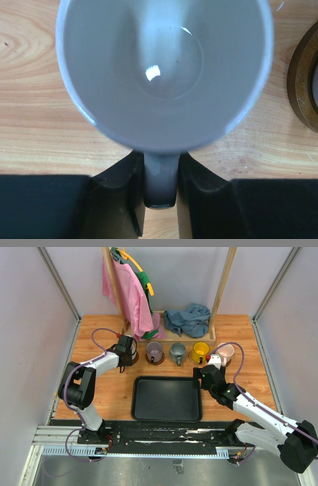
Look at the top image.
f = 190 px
<question>What's the lateral misalignment of the cream-white cup @ (164, 70) relative to the jaws? In metres, please.</question>
<answer>right 0.002 m</answer>
<question>Tell me the along-axis distance from the gripper's tips to the cream-white cup @ (164, 70). In metres, please.</question>
<answer>approximately 0.042 m</answer>
